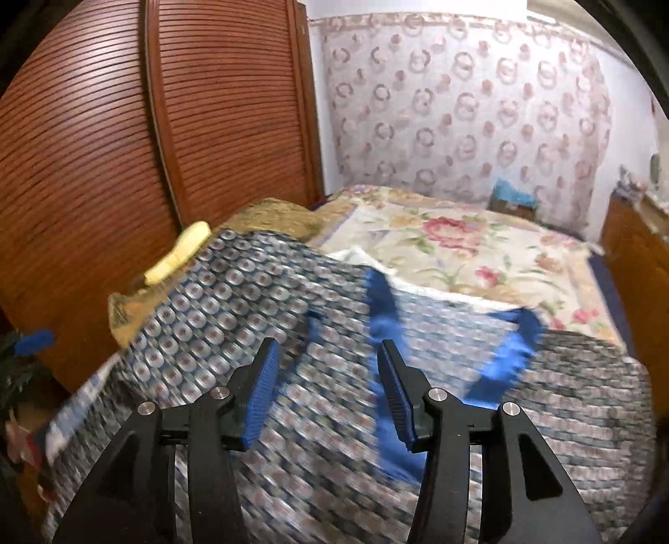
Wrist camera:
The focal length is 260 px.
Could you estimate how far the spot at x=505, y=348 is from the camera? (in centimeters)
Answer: 20.8 cm
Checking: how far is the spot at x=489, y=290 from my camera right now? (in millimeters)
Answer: 667 mm
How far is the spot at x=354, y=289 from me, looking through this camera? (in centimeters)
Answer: 29.5 cm
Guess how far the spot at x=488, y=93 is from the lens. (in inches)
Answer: 45.7 in
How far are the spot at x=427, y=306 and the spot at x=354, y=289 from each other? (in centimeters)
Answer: 8.7 cm
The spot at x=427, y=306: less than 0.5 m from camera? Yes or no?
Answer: yes
